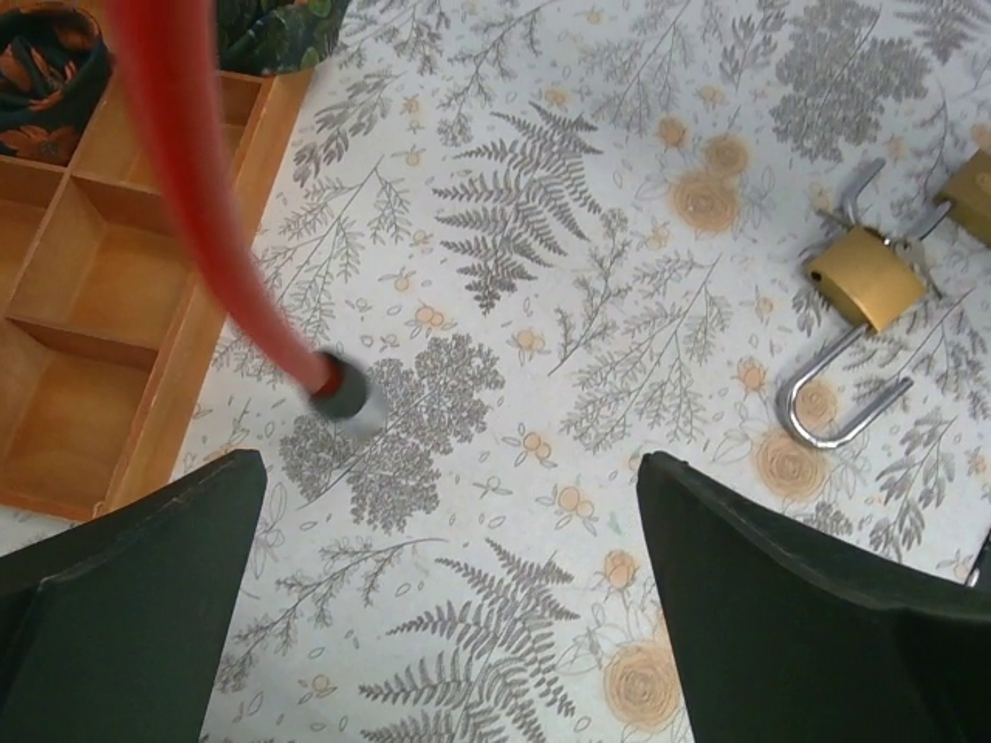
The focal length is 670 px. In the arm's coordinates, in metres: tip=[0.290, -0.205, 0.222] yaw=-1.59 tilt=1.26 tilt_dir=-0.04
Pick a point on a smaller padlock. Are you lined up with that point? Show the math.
Smaller padlock: at (869, 285)
Spot straight below the gripper: (435, 568)
Offset right in the image ≈ 0.255 m
Offset up in the image ≈ 0.160 m
Image right, in the arm's axes = (cos(yaw), sin(yaw)) = (cos(-1.59), sin(-1.59)) = (-0.019, -1.000)
Image up, in the arm's axes = (-sin(yaw), cos(yaw)) = (1.000, -0.019)
Move = offset right · image right + offset up · image up = 0.255 · (-0.019, -1.000) + 0.160 · (1.000, -0.019) = (0.155, -0.258) m
New position = tip + move = (0.290, -0.205) + (0.155, -0.258) = (0.445, -0.463) m
Distance to move = √(0.155² + (-0.258)²) = 0.301 m
Lined up (within 0.02 m)? 0.301 ≥ 0.02, so no
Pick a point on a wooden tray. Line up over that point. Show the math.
Wooden tray: at (11, 318)
Spot straight below the gripper: (435, 568)
Offset right in the image ≈ -0.214 m
Offset up in the image ≈ 0.114 m
Image right, in the arm's axes = (cos(yaw), sin(yaw)) = (cos(-1.59), sin(-1.59)) = (-0.019, -1.000)
Image up, in the arm's axes = (-sin(yaw), cos(yaw)) = (1.000, -0.019)
Move = offset right · image right + offset up · image up = -0.214 · (-0.019, -1.000) + 0.114 · (1.000, -0.019) = (0.118, 0.212) m
New position = tip + move = (0.290, -0.205) + (0.118, 0.212) = (0.408, 0.007) m
Distance to move = √(0.118² + 0.212²) = 0.243 m
Lined up before the move (within 0.02 m)? 0.243 ≥ 0.02, so no
